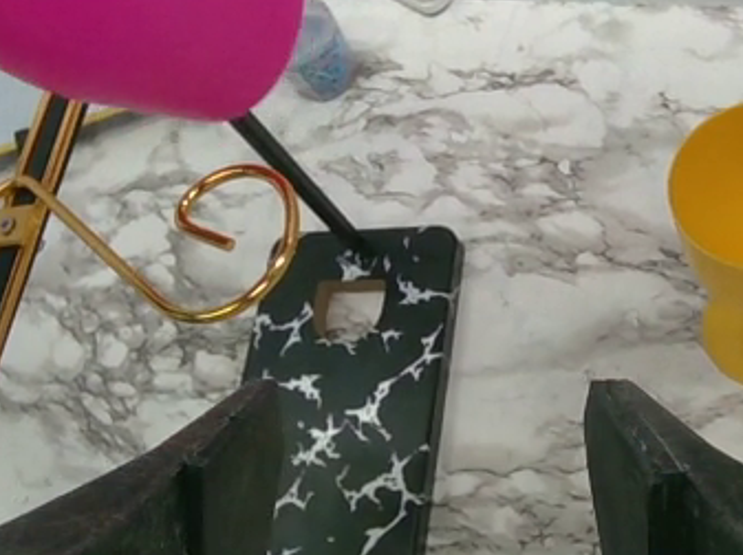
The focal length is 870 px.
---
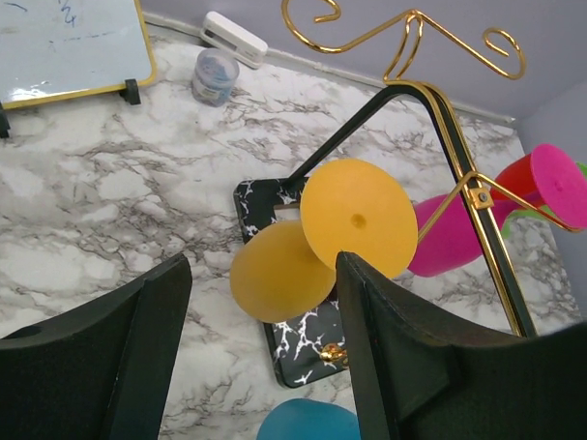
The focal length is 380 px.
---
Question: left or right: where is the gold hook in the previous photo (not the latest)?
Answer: left

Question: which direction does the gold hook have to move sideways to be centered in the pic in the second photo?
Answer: left

